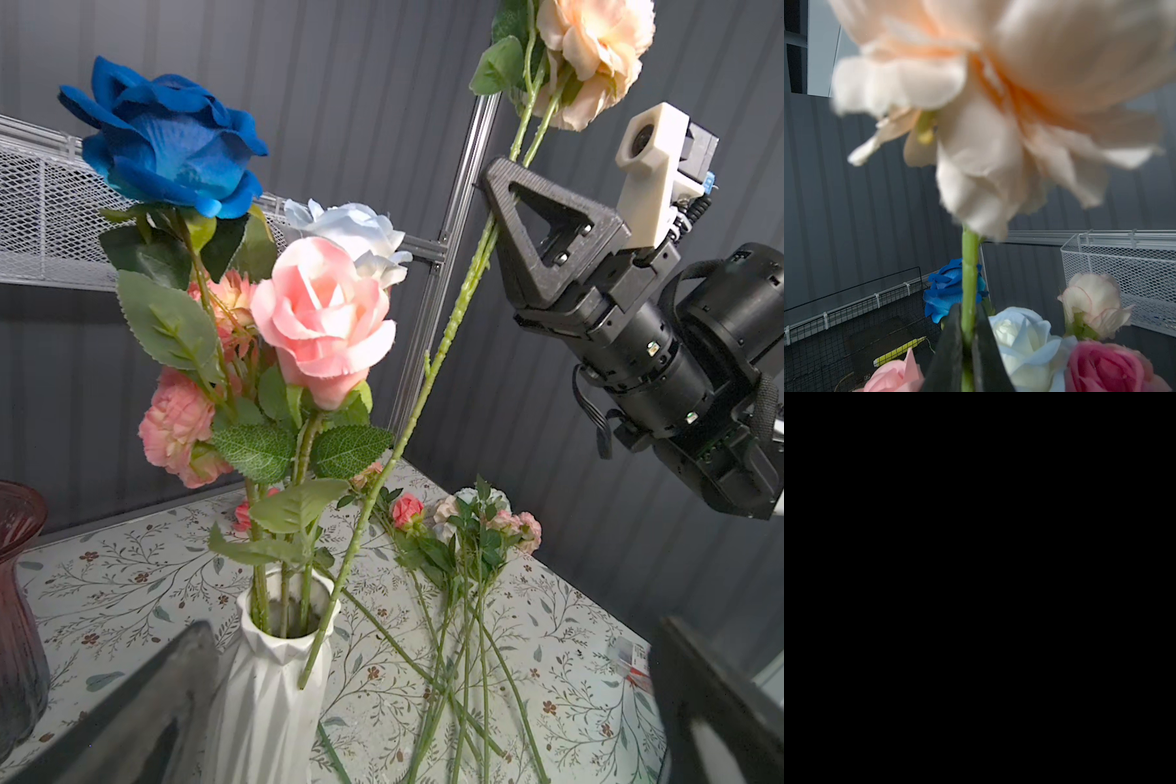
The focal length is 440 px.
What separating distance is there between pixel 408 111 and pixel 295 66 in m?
0.228

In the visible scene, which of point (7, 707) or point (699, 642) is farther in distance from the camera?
point (7, 707)

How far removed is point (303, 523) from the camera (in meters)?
0.221

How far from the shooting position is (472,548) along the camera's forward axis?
0.757m

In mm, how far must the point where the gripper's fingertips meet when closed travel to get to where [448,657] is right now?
581

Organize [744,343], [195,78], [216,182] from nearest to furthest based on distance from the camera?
[216,182] → [744,343] → [195,78]

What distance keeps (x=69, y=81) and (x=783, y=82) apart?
88.4 centimetres

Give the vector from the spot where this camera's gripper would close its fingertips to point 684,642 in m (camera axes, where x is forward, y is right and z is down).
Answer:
(-0.016, 0.047, -0.007)

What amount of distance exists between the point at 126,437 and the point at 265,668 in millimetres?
497

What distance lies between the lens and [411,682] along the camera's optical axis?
55.4 cm

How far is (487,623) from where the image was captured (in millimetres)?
661

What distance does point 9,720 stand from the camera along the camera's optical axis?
40.4 cm

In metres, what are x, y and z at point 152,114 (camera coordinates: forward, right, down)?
(0.183, -0.093, -0.102)

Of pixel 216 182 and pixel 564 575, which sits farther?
pixel 564 575

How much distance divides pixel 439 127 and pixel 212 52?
16.99 inches

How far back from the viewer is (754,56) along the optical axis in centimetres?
58.0

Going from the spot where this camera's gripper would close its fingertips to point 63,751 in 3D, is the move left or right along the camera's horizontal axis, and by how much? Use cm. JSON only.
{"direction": "left", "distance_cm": 5.4}

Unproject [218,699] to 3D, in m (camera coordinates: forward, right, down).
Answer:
(0.331, -0.123, 0.208)

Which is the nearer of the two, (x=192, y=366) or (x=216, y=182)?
(x=216, y=182)

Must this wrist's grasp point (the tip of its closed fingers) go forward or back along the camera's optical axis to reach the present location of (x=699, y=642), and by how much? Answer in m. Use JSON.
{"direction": "back", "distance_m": 0.017}

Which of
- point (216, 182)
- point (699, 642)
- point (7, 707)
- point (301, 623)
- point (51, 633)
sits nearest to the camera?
point (699, 642)

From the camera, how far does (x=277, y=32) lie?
59.0 cm

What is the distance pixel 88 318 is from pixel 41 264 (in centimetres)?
13.4

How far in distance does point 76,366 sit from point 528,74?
0.614 m

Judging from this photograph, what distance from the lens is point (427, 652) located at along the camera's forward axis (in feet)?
1.946

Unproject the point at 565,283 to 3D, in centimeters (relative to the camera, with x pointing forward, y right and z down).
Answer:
(24.5, 10.1, -5.8)

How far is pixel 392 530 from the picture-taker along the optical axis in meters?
0.791
